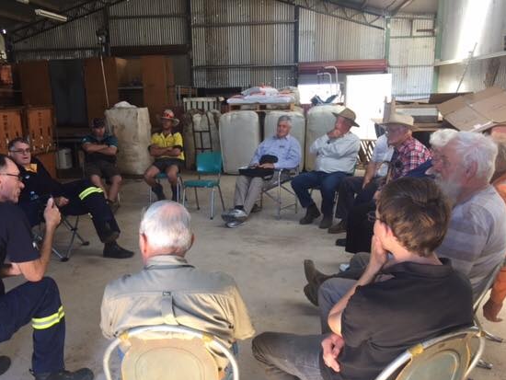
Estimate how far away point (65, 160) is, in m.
8.08
